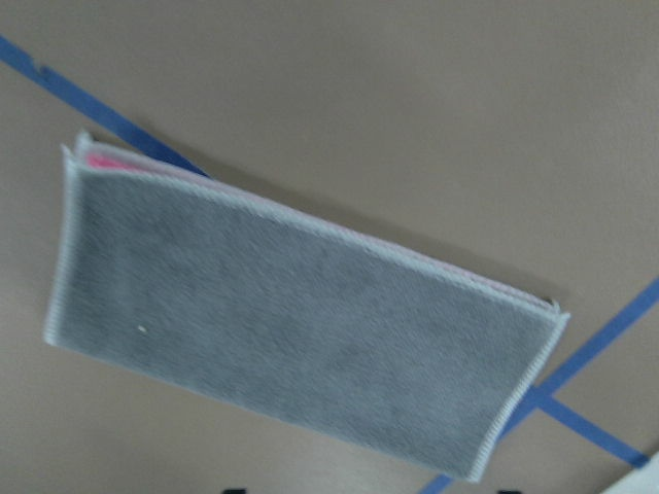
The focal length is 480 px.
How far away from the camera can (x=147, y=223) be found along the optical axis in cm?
23.1

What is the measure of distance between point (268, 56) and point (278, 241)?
0.272 ft

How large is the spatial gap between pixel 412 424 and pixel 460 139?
0.159 meters

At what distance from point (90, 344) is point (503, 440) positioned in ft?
0.793

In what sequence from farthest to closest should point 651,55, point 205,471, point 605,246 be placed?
point 205,471 → point 605,246 → point 651,55

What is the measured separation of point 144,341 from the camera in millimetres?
260

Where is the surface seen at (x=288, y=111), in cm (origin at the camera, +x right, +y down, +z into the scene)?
(-1.8, -5.9, 20.9)

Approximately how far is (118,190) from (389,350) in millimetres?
155

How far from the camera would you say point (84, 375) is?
28.3cm

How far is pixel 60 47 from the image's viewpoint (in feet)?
0.676

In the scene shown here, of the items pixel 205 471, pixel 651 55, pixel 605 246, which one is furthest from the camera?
pixel 205 471

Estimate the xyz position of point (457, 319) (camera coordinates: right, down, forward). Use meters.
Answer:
(0.063, 0.037, 0.236)

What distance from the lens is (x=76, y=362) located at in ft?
0.918

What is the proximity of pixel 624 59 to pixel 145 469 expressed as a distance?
1.146ft

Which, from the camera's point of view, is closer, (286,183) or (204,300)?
(286,183)

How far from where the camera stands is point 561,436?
27.1 centimetres

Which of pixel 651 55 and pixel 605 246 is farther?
pixel 605 246

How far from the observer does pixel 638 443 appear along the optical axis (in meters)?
0.267

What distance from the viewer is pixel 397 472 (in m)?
0.293

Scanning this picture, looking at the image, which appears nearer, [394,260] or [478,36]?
[478,36]

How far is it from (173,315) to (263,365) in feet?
0.180

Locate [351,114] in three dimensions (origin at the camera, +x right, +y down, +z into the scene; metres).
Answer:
(0.010, -0.057, 0.208)

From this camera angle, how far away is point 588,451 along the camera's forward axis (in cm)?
27.3
